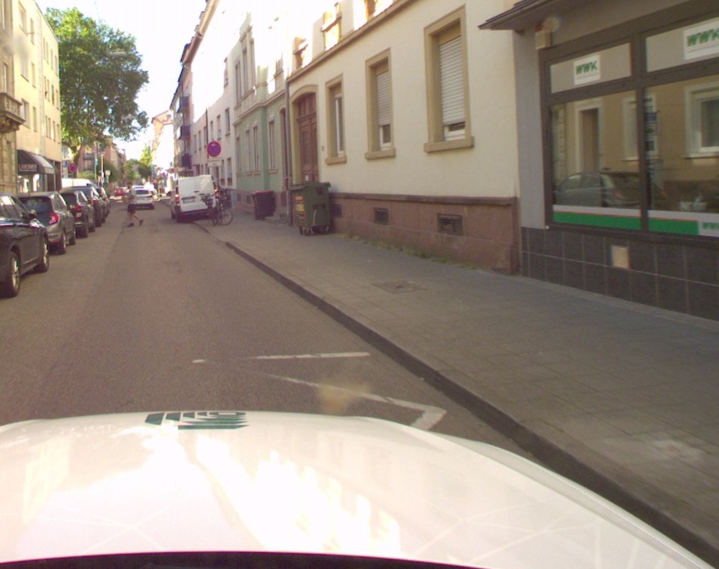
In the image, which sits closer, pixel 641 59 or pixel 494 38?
pixel 641 59

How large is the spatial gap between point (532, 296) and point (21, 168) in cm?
2880

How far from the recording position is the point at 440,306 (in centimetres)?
731

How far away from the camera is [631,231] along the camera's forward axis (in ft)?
24.2

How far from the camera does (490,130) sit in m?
9.42

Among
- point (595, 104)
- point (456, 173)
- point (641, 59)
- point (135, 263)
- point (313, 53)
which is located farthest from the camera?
point (313, 53)

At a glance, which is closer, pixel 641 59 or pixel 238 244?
pixel 641 59

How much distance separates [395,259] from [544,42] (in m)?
4.19

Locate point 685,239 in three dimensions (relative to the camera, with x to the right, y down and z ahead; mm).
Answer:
(2900, -480, 6800)

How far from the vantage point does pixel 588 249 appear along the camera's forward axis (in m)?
8.00

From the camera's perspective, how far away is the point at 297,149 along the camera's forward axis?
19.6m

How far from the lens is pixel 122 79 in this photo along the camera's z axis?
2418 inches

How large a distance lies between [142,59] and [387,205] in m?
67.7

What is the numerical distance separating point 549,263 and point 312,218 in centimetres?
797

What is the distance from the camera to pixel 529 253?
9049 mm

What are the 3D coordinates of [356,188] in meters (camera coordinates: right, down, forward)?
(-0.11, -2.19, 14.61)

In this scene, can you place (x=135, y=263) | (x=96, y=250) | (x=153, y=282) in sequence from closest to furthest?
(x=153, y=282) < (x=135, y=263) < (x=96, y=250)

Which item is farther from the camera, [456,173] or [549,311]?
[456,173]

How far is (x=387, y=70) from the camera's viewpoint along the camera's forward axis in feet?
41.7

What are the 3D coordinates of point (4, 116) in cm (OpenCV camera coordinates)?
(-1427, -649, 2183)

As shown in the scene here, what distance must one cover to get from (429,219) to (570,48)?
4.18 meters

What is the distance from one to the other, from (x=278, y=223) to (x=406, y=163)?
8.90m

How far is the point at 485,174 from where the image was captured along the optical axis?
9.67 metres
